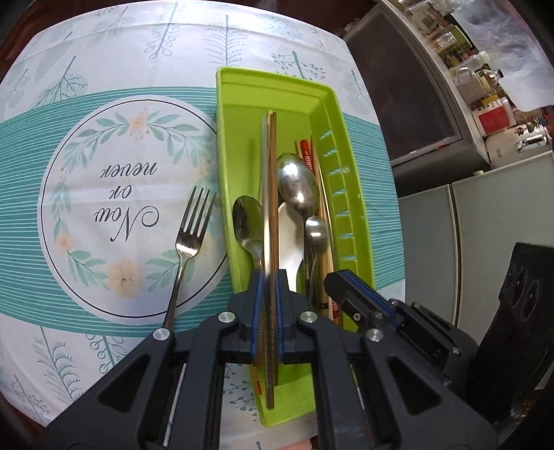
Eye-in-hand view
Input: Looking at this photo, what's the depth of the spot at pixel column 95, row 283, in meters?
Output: 0.121 m
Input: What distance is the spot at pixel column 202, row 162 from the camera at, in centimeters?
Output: 17.0 cm
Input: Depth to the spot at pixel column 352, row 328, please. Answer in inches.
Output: 7.3 in
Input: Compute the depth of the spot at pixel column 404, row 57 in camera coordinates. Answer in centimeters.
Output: 39.5 cm
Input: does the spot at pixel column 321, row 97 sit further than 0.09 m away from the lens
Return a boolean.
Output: true
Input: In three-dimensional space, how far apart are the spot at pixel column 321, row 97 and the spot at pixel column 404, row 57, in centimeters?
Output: 52.8 cm
